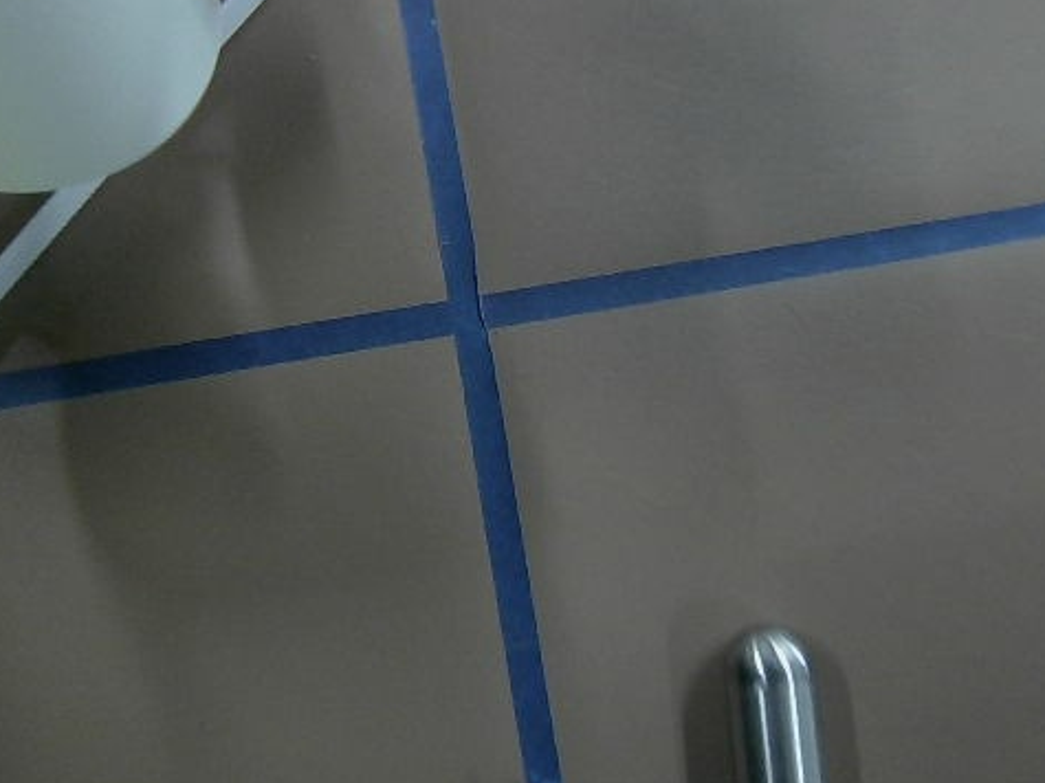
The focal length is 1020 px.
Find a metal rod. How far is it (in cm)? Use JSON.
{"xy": [775, 707], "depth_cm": 27.0}
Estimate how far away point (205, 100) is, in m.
0.29
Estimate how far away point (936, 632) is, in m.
0.29
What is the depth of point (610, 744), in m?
0.28
